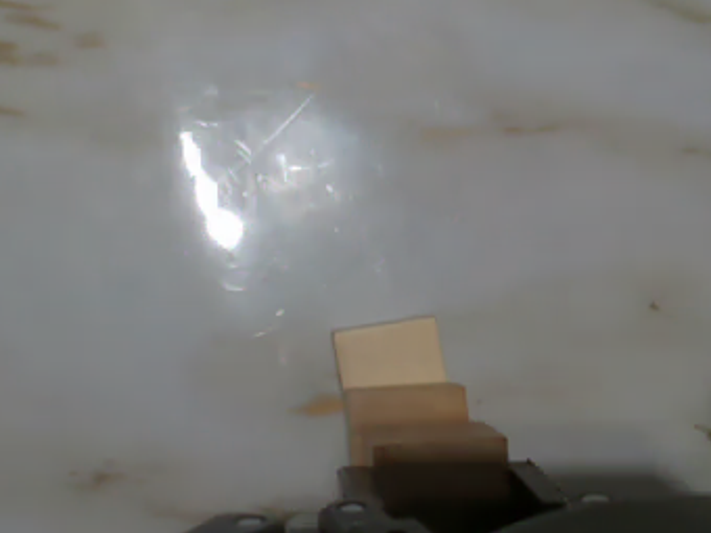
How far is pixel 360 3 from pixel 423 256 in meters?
0.083

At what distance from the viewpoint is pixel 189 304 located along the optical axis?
0.294m

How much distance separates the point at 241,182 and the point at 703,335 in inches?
5.92

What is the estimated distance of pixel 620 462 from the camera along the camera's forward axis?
29.8 cm

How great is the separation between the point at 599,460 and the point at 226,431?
11.5 cm

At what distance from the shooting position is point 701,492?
0.985 feet

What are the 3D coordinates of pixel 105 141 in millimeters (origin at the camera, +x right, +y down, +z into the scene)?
(-79, -40, 296)

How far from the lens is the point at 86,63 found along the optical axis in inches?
11.69

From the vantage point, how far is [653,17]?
30.5cm

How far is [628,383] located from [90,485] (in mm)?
169

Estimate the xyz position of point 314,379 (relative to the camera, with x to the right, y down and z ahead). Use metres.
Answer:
(-0.013, 0.035, 0.295)

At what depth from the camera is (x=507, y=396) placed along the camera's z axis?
0.298 meters

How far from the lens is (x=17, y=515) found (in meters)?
0.288

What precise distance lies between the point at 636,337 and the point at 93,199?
6.89 inches

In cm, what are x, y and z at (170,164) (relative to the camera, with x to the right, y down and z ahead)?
(-5.9, -3.3, 29.7)

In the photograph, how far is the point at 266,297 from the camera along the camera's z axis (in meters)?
0.296

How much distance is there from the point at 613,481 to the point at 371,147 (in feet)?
0.418

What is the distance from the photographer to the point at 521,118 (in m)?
0.302
